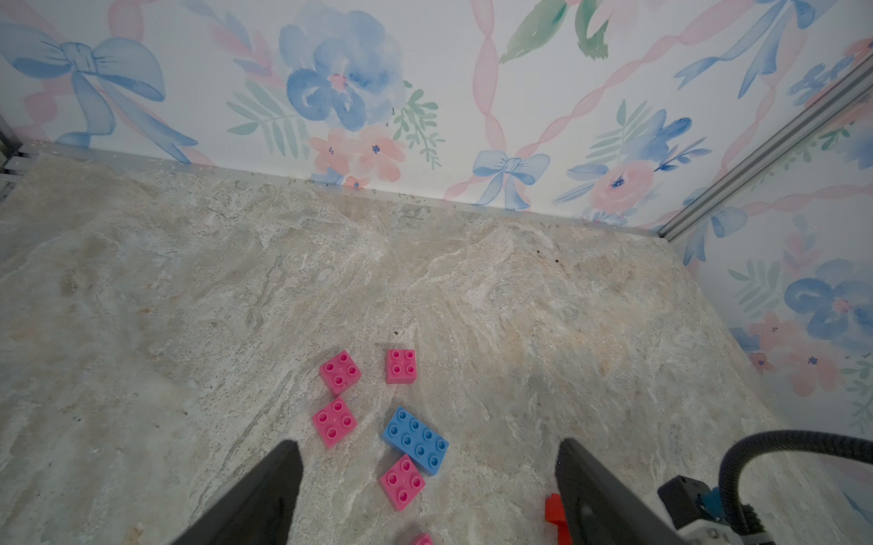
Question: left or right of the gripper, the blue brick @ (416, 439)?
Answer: left

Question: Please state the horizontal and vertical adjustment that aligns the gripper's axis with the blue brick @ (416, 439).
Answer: 14 mm left, then 187 mm down

